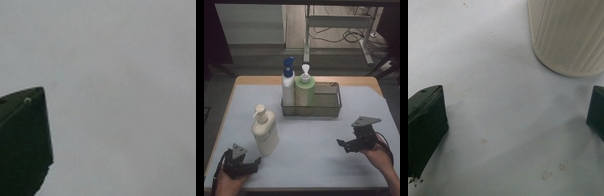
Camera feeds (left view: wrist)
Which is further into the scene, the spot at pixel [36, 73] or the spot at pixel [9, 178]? The spot at pixel [36, 73] is more distant.
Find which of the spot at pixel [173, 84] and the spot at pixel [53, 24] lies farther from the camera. My answer is the spot at pixel [53, 24].
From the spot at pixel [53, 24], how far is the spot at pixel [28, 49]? Straight line: 22 millimeters.
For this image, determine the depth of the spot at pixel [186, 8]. Looks like 211 millimeters.
